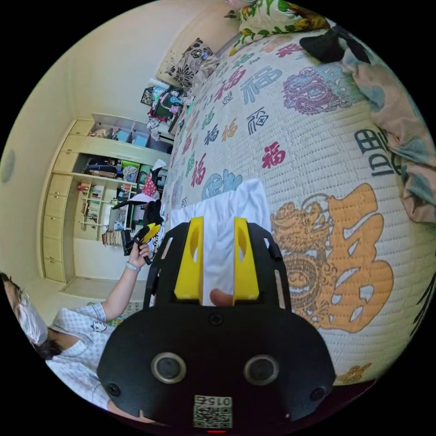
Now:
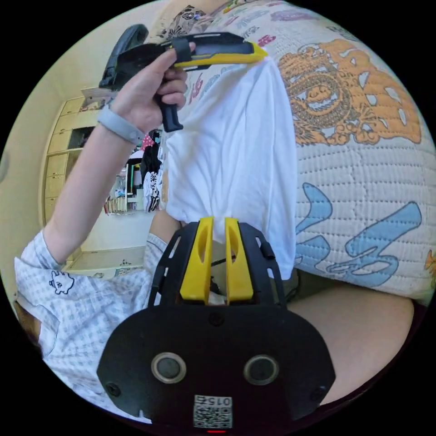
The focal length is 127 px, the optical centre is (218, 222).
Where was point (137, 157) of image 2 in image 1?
[138, 200]
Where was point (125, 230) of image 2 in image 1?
[121, 263]
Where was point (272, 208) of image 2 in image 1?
hidden
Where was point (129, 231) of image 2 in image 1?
[125, 265]
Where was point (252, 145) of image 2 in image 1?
hidden
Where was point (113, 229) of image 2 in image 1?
[110, 260]
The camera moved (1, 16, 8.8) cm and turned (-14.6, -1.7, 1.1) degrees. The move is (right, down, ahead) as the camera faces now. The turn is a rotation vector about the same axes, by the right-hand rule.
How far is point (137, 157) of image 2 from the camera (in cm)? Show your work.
In image 1: (138, 200)
Lens distortion: too large to triangulate
Depth ≈ 114.3 cm
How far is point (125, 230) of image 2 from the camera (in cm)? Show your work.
In image 1: (121, 263)
Lens distortion: too large to triangulate
Depth ≈ 242.2 cm
